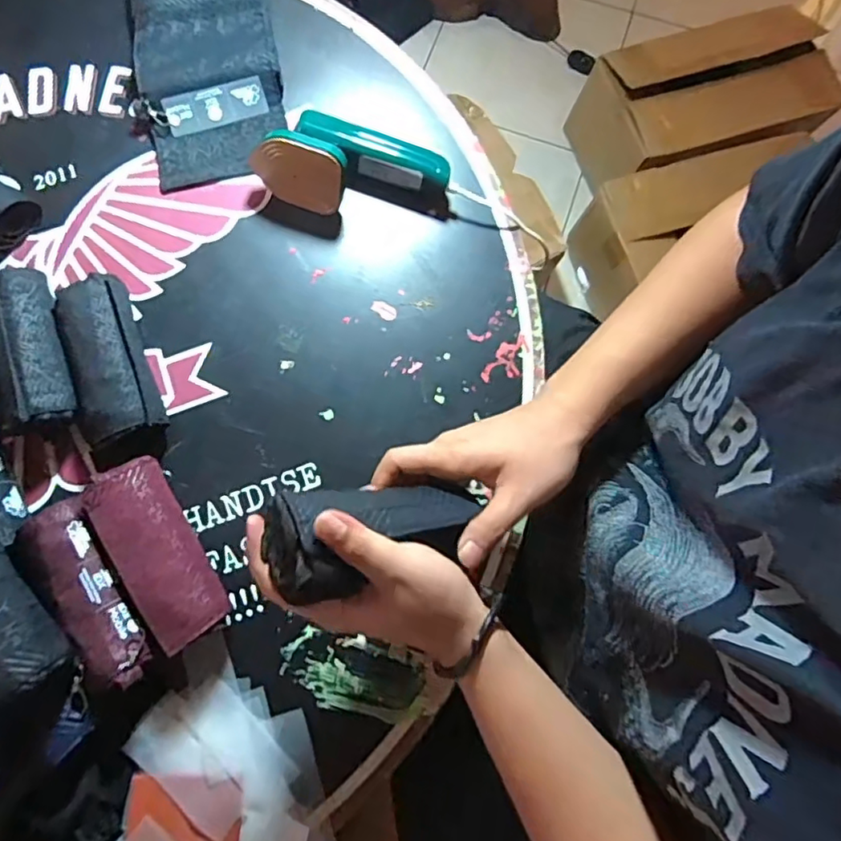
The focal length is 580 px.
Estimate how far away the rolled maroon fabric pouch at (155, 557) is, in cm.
47.8
